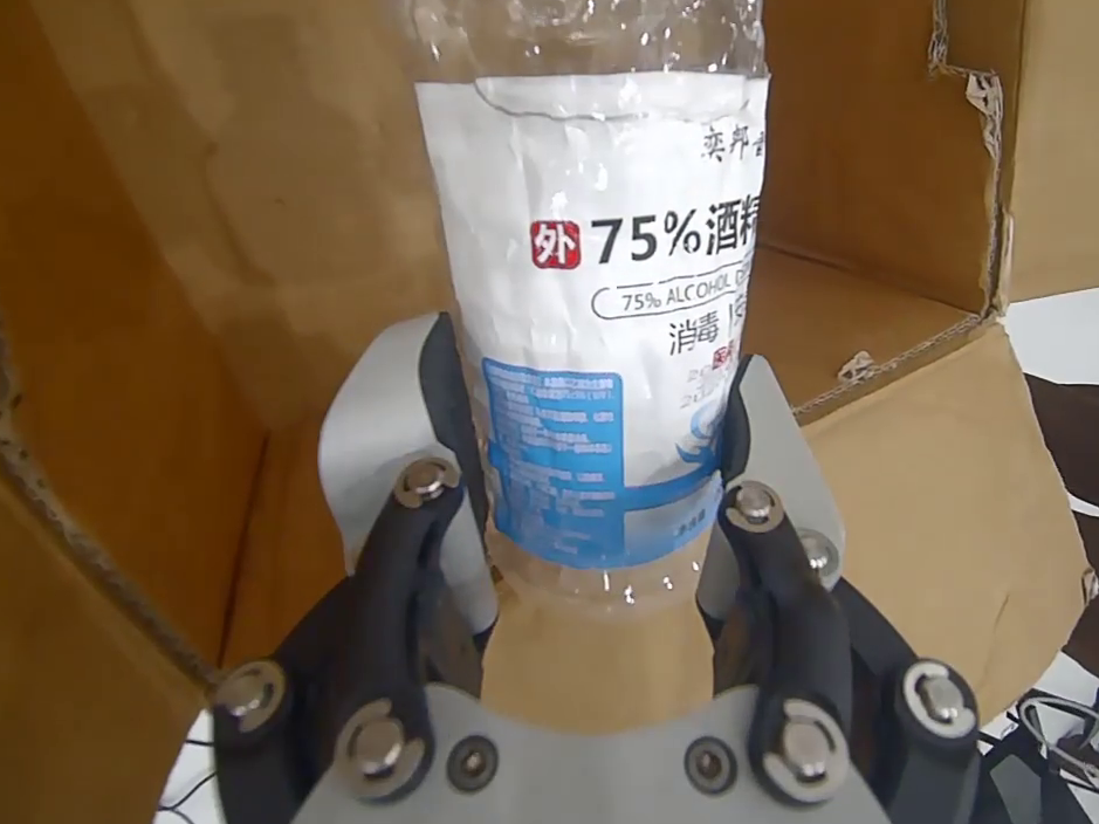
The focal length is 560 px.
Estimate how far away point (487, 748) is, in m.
0.060
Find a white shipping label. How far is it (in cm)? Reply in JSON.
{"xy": [598, 207], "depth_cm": 8.3}
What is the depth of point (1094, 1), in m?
0.165
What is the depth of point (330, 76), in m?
0.230
